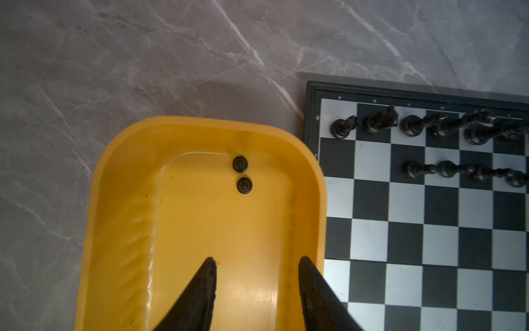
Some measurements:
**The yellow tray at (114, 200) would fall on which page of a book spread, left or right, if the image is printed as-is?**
left

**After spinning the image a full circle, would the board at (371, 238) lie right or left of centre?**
right

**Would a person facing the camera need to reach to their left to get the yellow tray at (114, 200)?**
no

